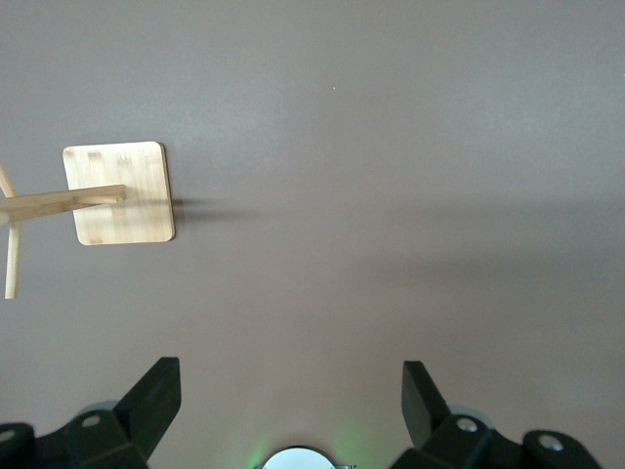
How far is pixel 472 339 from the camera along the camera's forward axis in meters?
0.654

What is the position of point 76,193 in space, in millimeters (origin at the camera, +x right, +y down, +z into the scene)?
(-308, -58, 485)

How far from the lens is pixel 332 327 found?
656 mm

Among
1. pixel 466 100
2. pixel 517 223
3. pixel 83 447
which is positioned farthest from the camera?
pixel 517 223

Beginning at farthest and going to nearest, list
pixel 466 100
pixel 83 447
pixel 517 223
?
pixel 517 223 > pixel 466 100 > pixel 83 447

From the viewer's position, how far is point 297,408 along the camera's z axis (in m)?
0.690

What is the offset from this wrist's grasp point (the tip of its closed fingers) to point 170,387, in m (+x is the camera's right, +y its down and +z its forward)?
(-0.045, -0.006, -0.022)

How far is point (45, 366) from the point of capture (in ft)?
2.244

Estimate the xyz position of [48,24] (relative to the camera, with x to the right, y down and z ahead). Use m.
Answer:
(-0.402, -0.321, 0.565)

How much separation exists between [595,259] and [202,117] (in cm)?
67.8

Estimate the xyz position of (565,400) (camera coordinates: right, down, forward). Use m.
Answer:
(0.450, 0.290, 0.674)

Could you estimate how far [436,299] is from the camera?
25.22 inches

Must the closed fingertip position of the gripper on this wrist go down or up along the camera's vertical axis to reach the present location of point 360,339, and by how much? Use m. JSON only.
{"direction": "down", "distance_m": 0.113}

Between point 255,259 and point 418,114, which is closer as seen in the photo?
point 418,114

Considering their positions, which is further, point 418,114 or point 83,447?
point 418,114

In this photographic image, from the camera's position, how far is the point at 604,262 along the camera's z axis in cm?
62.2

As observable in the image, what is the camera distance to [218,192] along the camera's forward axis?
2.007 feet

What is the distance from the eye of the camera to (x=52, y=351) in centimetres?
67.8

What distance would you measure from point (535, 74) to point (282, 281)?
507 mm

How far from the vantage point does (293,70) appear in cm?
57.1

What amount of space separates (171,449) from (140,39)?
2.359 feet

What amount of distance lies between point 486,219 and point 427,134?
0.169m

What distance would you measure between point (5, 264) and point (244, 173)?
0.449m

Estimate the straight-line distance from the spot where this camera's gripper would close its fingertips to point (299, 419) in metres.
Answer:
0.596

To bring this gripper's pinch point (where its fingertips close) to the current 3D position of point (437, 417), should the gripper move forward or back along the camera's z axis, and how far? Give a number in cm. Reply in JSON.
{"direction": "back", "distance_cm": 5.0}

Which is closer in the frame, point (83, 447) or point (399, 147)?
point (83, 447)

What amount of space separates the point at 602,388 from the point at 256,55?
0.814 m
